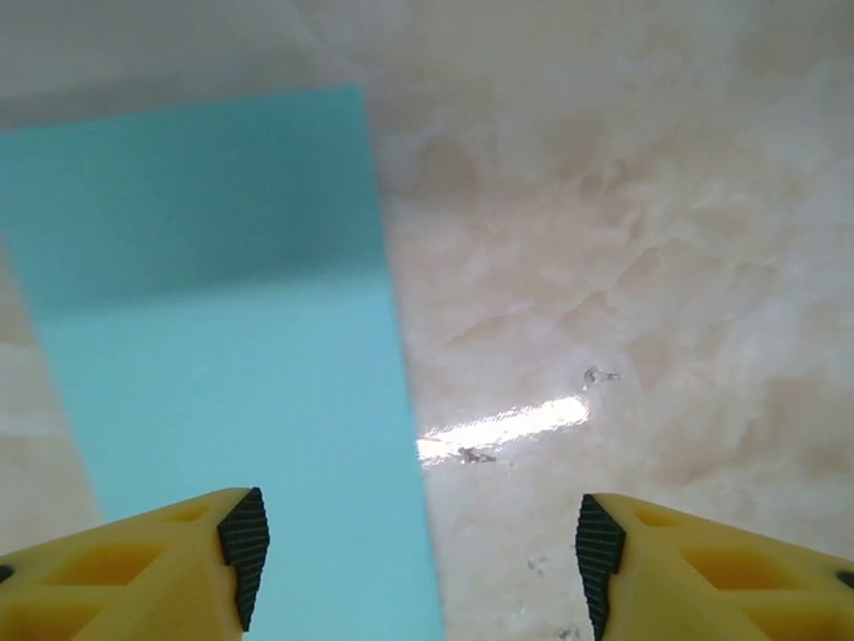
Up or down, going by the wrist camera, to point the end effector at the turquoise paper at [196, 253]?
Up

Given the gripper's current pointing direction, how far ahead of the fingertips is the turquoise paper, in centimeters?
About 8 cm

What's the lateral misalignment of the turquoise paper relative to the jaws, in centimeters?
7 cm to the left

